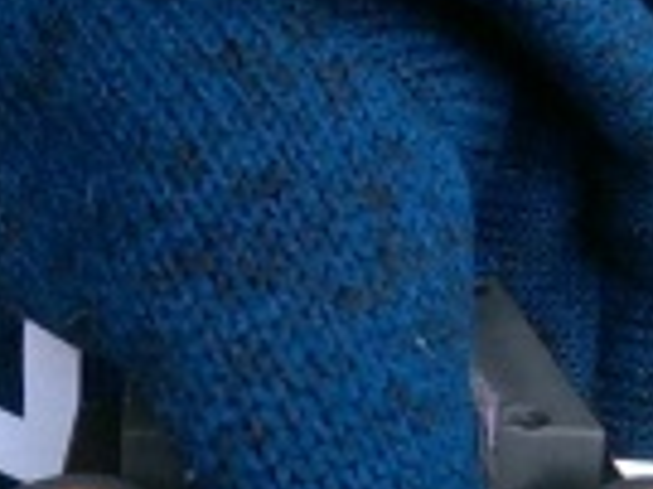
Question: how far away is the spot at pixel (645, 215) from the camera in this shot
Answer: The spot at pixel (645, 215) appears at a camera distance of 10.9 centimeters.

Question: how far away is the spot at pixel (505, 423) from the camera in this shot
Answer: The spot at pixel (505, 423) appears at a camera distance of 8.3 centimeters.

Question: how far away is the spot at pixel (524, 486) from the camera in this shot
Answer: The spot at pixel (524, 486) appears at a camera distance of 8.2 centimeters.

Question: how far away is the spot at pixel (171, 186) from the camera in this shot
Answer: The spot at pixel (171, 186) appears at a camera distance of 8.2 centimeters.

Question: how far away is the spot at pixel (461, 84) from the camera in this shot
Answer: The spot at pixel (461, 84) appears at a camera distance of 9.6 centimeters.

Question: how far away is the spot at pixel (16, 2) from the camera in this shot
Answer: The spot at pixel (16, 2) appears at a camera distance of 8.8 centimeters.

